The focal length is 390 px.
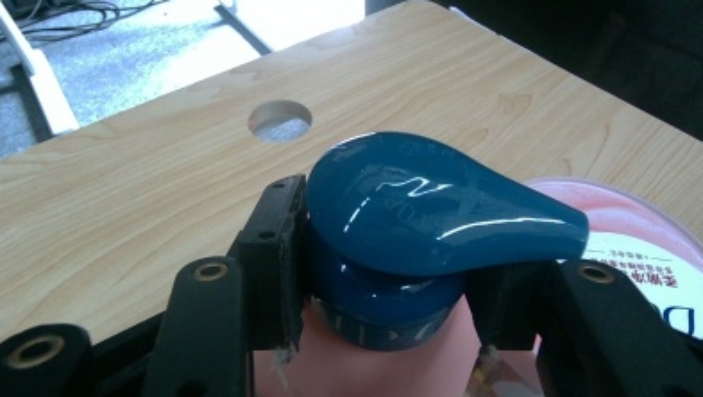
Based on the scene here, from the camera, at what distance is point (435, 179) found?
0.267 feet

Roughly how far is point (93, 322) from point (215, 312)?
185mm

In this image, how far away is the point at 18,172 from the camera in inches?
10.22

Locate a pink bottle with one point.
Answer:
[371,371]

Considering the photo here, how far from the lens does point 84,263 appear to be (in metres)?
0.22

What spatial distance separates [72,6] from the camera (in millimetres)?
1548

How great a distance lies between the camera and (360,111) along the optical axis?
1.033 feet

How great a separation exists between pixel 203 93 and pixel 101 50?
1385mm

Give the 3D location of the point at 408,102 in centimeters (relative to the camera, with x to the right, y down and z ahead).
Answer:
(4.8, -8.0, 32.5)

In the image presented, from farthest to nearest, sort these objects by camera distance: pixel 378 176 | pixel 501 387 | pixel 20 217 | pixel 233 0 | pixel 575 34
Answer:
pixel 233 0 → pixel 575 34 → pixel 20 217 → pixel 501 387 → pixel 378 176

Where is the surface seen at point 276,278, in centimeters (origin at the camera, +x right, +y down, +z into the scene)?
(-1.5, 1.6, 7.6)

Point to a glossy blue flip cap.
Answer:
(412,202)

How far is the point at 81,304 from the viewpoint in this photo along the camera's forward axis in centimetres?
20.5

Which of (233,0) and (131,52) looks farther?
(233,0)

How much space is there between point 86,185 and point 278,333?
0.24 m

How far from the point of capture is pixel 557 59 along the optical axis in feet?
3.82

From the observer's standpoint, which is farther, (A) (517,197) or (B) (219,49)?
(B) (219,49)

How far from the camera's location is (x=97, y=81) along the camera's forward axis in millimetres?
1264
